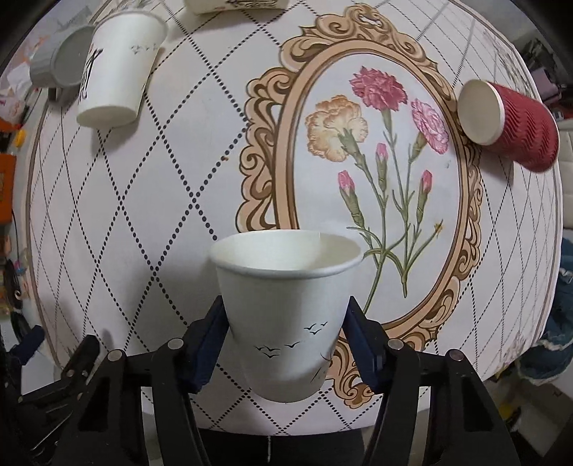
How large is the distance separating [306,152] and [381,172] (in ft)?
0.180

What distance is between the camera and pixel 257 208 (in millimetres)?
140

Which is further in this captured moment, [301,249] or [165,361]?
[301,249]

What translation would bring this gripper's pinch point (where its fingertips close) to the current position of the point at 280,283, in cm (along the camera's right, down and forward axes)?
(-0.3, -2.3, -5.6)

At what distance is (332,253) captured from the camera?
0.443 feet

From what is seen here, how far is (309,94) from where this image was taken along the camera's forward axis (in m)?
0.132

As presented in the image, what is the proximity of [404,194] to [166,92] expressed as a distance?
0.201 meters

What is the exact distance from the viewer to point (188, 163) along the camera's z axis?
0.136m

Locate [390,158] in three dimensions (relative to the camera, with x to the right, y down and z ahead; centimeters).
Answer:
(7.6, -6.1, 13.9)

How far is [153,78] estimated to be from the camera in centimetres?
12.4

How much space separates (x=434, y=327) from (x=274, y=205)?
0.174m

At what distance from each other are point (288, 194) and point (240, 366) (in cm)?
13.4

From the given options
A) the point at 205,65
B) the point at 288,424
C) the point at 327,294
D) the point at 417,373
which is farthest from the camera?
the point at 288,424

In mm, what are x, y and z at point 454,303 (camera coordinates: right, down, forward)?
(156, 55, 155)

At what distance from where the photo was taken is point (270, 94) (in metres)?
0.131

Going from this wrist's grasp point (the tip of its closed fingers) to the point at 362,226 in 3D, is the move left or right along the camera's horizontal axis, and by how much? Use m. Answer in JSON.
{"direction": "right", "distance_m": 0.051}

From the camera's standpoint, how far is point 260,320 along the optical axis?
0.080m

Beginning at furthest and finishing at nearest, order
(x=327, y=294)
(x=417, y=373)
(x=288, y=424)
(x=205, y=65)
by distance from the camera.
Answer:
(x=288, y=424) > (x=205, y=65) > (x=327, y=294) > (x=417, y=373)

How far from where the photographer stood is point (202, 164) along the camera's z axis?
136 millimetres

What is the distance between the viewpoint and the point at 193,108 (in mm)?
131

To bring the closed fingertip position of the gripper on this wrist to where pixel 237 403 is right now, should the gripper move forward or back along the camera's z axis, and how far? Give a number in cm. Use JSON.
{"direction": "forward", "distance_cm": 2.9}

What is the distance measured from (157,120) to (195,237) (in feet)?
0.324

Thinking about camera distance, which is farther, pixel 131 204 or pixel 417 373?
pixel 131 204

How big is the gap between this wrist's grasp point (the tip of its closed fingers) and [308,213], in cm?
5.9

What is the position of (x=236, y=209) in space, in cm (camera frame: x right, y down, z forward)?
(-3.1, -2.2, 14.0)

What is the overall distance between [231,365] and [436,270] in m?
0.182

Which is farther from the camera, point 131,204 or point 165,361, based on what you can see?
point 131,204
